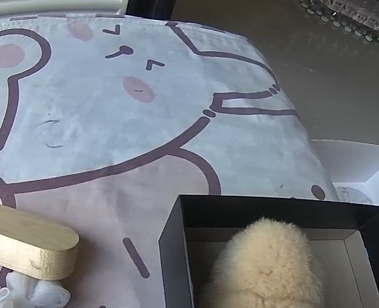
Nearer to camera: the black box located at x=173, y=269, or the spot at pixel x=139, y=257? black box located at x=173, y=269
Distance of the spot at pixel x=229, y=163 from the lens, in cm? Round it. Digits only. 34
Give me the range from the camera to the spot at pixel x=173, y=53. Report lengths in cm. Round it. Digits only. 44
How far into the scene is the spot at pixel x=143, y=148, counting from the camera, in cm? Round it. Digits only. 32
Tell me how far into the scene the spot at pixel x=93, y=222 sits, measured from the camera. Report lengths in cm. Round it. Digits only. 26
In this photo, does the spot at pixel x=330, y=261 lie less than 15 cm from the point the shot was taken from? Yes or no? No
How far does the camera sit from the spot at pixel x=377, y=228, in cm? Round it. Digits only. 27
